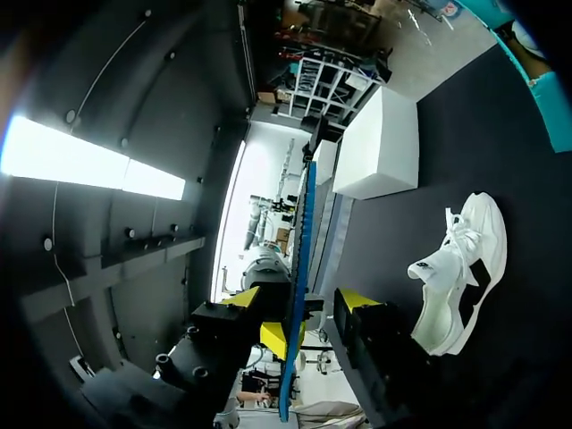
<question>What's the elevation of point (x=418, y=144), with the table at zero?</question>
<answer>Approximately 0.0 cm.</answer>
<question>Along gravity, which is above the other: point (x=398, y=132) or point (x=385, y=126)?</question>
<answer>Point (x=385, y=126).</answer>
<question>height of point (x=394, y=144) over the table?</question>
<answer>Approximately 9.5 cm.</answer>
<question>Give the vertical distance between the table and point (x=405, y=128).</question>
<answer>Approximately 5.5 cm.</answer>
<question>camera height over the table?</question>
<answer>Approximately 34.7 cm.</answer>
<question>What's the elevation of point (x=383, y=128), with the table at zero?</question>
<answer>Approximately 13.3 cm.</answer>
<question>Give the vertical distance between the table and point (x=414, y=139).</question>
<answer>Approximately 2.0 cm.</answer>
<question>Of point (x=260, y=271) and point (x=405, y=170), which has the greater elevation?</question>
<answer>Point (x=260, y=271).</answer>
